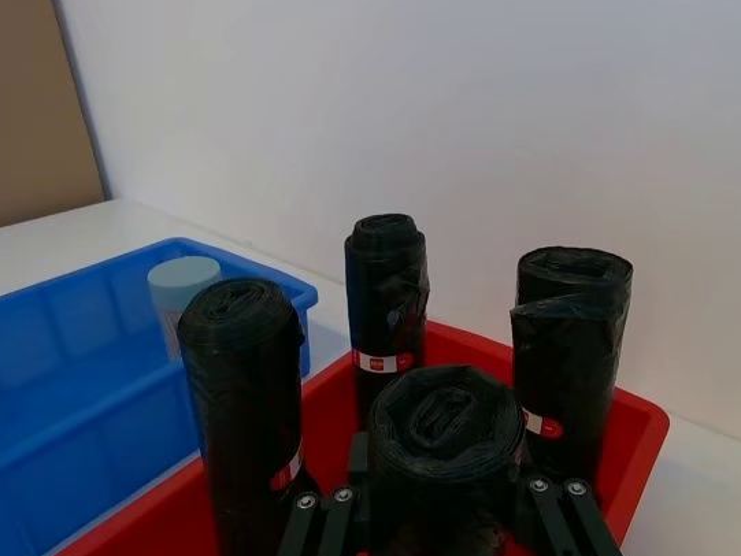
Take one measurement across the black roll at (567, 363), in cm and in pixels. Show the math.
Real size ≈ 4.3 cm
Endpoints: (514, 355), (616, 371)
Apparent size = √((616 − 514)² + (371 − 355)²) = 103 px
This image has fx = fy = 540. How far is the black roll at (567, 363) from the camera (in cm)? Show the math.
Distance = focal length × real size ÷ apparent size = 540 × 4.3 ÷ 103 = 22.5 cm
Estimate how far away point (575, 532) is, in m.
0.13
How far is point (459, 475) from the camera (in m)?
0.12
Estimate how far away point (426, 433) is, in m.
0.14
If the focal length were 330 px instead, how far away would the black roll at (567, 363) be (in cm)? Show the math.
Distance = focal length × real size ÷ apparent size = 330 × 4.3 ÷ 103 = 13.8 cm
